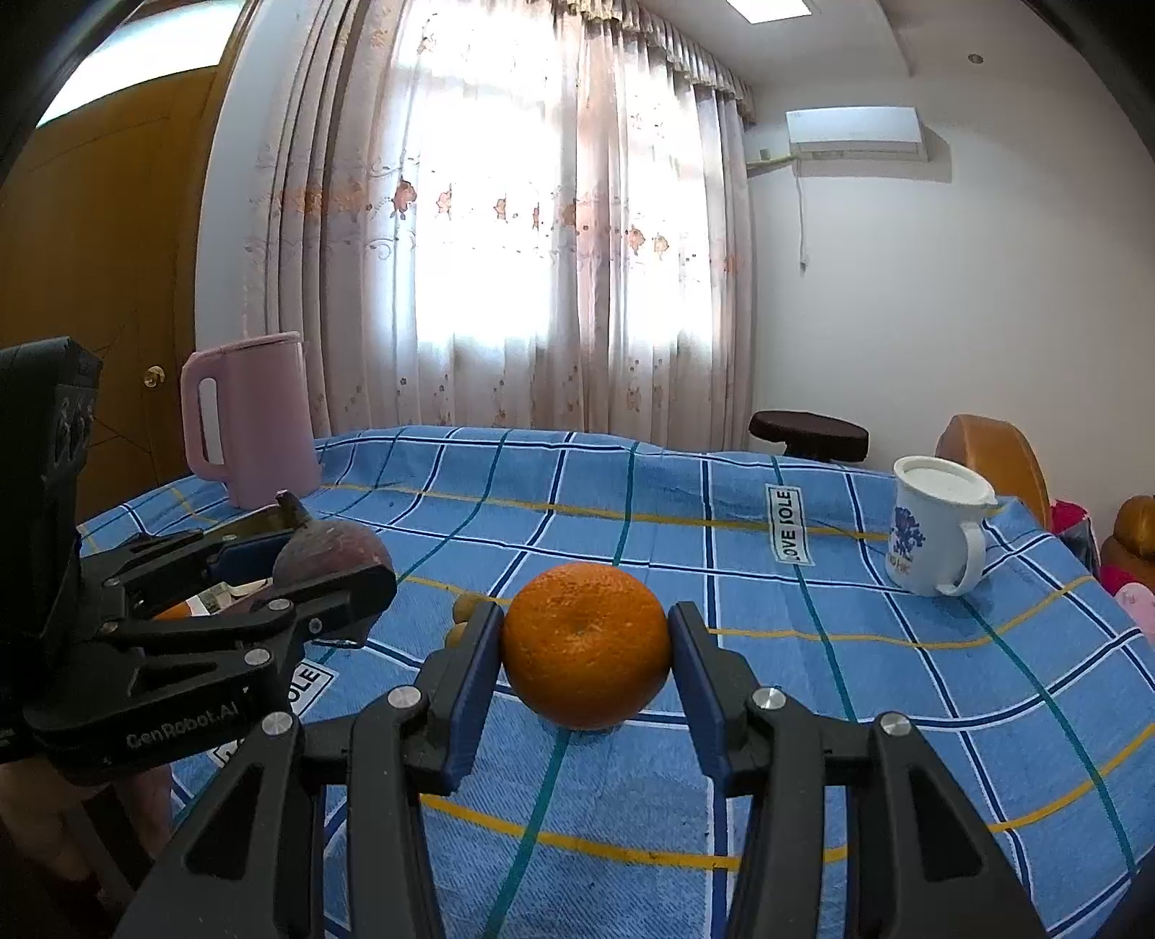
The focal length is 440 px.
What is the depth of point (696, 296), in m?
1.957
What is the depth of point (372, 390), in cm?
109.0
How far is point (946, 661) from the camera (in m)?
0.206
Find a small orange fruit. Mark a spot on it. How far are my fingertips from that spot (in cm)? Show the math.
Where the fingertips would meet: at (585, 619), depth ≈ 12.9 cm
Small orange fruit: at (583, 633), depth ≈ 10.3 cm
Ahead = object depth - fingertip depth = 10.3 - 12.9 = -2.6 cm
Right of the fingertips ≈ -0.1 cm
Down from the fingertips ≈ -0.4 cm
Total distance = √(ahead² + right² + down²) = √((-2.6)² + (-0.1)² + (-0.4)²) = 2.6 cm
